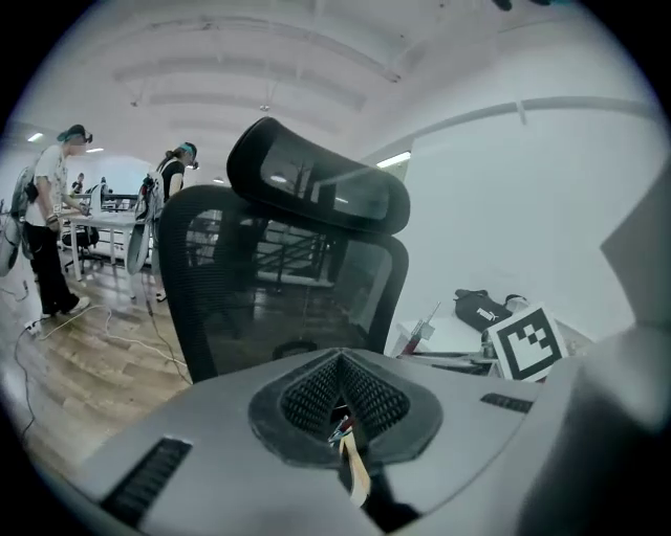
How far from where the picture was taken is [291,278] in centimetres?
28.0

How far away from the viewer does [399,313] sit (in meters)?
1.239

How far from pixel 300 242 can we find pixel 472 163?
49.66 inches

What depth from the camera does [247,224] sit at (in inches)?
8.90

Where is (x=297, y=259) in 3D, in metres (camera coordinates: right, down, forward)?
(-0.076, -0.019, 0.281)

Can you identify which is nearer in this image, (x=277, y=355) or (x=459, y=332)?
(x=277, y=355)

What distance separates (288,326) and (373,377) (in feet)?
0.806

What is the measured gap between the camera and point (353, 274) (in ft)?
1.183

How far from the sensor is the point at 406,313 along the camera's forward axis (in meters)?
1.185

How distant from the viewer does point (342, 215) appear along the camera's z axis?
30.9 cm

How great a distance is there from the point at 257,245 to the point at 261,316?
0.121 metres

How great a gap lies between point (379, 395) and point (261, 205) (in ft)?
0.904

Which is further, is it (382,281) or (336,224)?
(382,281)

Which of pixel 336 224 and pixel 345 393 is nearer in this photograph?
pixel 345 393

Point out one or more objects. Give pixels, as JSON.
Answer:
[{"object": "thin pale bar", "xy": [355, 472]}]

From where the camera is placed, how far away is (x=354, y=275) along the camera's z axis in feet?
1.191

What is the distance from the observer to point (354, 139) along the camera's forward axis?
2.404 metres

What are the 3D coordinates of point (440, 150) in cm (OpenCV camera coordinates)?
(82.2, -96.9, 97.5)
